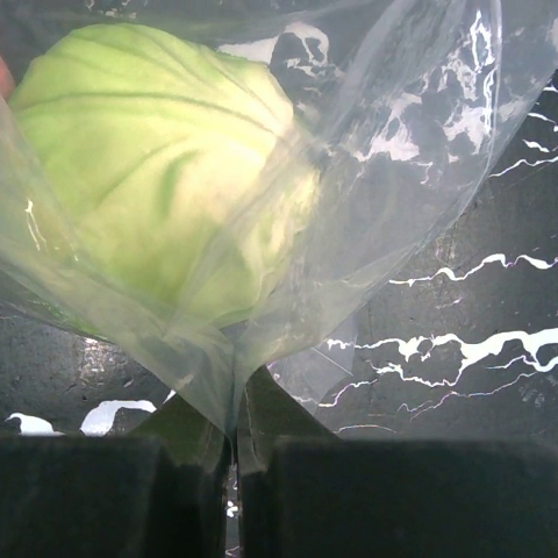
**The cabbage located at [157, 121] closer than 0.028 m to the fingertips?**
nope

